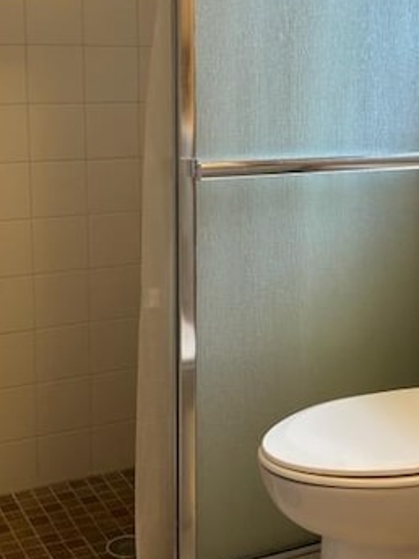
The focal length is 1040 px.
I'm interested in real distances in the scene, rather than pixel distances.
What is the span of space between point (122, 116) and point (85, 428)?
3.01 ft

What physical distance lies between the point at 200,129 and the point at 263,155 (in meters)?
0.16

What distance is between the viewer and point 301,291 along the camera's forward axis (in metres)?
2.31

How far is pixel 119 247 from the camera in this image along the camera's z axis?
3050 mm

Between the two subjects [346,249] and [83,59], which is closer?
[346,249]

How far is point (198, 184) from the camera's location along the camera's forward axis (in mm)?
2141

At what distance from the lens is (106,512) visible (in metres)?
2.95

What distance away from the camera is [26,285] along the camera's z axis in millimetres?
2970

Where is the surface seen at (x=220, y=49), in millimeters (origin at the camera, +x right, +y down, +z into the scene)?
(21, -468, 2101)

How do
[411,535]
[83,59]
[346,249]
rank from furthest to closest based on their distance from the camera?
[83,59] > [346,249] > [411,535]

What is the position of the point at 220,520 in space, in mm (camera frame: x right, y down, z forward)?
(26, 534, 2351)

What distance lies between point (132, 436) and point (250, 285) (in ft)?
3.57

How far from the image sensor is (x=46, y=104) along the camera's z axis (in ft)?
9.47

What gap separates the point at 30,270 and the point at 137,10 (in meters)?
0.79

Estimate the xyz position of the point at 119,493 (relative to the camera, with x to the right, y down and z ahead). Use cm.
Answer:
(-25, 61, 307)

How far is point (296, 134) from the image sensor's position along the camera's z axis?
222cm

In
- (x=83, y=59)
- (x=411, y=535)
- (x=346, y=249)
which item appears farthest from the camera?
(x=83, y=59)

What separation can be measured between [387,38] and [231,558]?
1223mm

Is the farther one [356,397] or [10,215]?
[10,215]

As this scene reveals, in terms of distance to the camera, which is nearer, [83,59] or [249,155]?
[249,155]

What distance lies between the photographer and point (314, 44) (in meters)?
2.20

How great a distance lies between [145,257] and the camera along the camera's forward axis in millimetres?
2203

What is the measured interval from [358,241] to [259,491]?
0.61 metres
